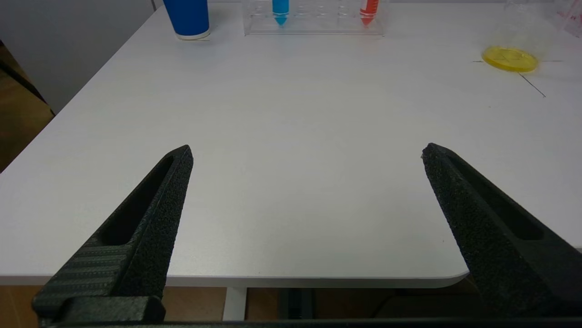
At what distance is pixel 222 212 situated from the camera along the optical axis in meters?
0.25

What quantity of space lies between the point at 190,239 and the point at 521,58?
0.51 meters

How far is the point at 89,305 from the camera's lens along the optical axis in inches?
2.31

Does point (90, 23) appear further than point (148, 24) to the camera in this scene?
Yes

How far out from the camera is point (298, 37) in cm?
49.7

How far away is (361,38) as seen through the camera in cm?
49.2

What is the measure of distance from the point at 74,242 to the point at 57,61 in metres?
0.79

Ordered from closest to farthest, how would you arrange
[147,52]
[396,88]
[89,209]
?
1. [89,209]
2. [396,88]
3. [147,52]

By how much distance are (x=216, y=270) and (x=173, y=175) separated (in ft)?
0.46

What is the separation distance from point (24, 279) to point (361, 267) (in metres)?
0.25

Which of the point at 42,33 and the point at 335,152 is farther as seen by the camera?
the point at 42,33

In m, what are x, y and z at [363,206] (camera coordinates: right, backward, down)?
(0.065, -0.255, 0.038)

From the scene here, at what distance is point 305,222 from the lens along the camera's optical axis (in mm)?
244

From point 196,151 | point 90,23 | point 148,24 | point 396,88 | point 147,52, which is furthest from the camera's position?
point 90,23

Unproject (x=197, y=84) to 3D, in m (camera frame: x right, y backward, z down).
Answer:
(-0.122, -0.393, -0.103)

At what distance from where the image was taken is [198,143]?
1.025ft

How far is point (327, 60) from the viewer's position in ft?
1.44

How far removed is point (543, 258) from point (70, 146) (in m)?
0.38

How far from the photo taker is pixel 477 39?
0.49 metres

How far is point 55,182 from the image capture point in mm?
277

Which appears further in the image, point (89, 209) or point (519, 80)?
point (519, 80)

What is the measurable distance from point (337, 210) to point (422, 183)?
0.286 ft

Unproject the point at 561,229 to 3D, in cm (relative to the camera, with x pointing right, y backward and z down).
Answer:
(22.3, -23.7, 5.5)
